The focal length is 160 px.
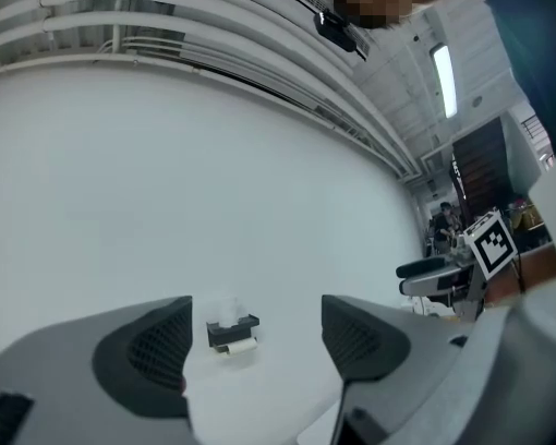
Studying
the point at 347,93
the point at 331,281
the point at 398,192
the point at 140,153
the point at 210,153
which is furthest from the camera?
the point at 398,192

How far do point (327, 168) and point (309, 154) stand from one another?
0.20 metres

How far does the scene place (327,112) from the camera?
54.41 inches

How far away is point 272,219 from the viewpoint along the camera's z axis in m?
0.79

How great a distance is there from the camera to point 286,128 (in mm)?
1126

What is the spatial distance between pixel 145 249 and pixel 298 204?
0.76m

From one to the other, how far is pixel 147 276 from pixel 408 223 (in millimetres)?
3395

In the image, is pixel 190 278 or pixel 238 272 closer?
pixel 190 278

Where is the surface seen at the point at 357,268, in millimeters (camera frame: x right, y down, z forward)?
(568, 329, 1117)

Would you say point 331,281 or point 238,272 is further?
point 331,281

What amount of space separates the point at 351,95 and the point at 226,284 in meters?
1.60

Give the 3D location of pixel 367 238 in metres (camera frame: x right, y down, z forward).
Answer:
(0.776, 0.137, 1.350)

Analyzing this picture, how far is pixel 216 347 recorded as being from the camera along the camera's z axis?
446mm

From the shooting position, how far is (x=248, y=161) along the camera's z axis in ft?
2.65

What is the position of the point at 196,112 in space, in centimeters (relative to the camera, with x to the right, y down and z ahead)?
(-41.9, -59.0, 70.8)

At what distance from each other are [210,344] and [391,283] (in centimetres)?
172.2

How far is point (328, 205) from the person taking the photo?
1.12 meters

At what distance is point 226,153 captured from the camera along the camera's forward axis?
0.74m

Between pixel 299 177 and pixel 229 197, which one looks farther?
pixel 299 177

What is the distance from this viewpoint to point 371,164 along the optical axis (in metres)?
2.07

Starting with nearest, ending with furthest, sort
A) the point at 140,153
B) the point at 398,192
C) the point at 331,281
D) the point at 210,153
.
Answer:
1. the point at 140,153
2. the point at 210,153
3. the point at 331,281
4. the point at 398,192

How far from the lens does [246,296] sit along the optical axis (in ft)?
1.97

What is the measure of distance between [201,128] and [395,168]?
3.01 metres
